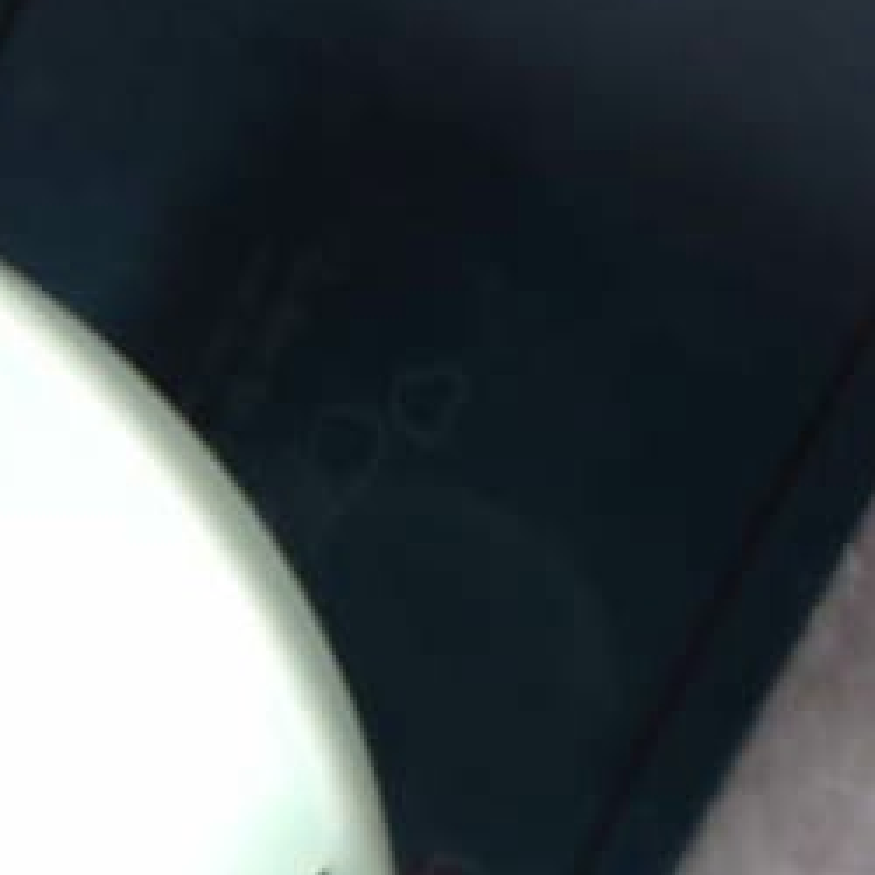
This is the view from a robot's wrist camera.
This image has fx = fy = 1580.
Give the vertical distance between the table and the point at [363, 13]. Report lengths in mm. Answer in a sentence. Its height is 0 millimeters.
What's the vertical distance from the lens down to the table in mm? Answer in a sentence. The camera is at 229 millimeters.
